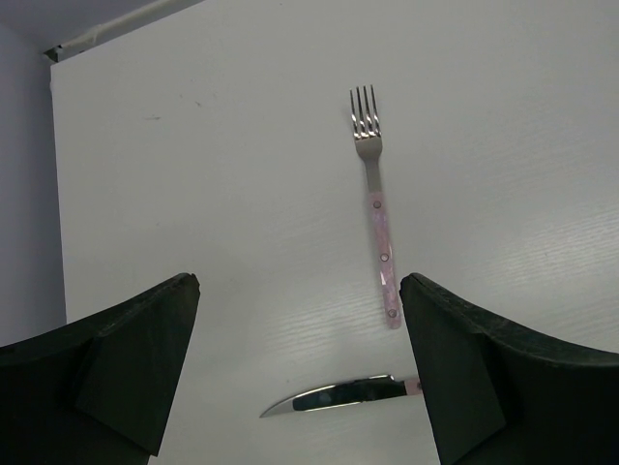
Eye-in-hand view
Q: depth from camera for the point at (333, 113)
(A) 17cm
(B) 24cm
(C) 36cm
(D) 53cm
A: C
Q: I want to know how far the point at (353, 211) is from the camera.
(A) 7cm
(B) 20cm
(C) 33cm
(D) 12cm
A: C
Q: I want to know how far the point at (4, 244) is from the camera.
(A) 36cm
(B) 76cm
A: A
Q: Camera distance of the point at (240, 134)?
(A) 38cm
(B) 25cm
A: A
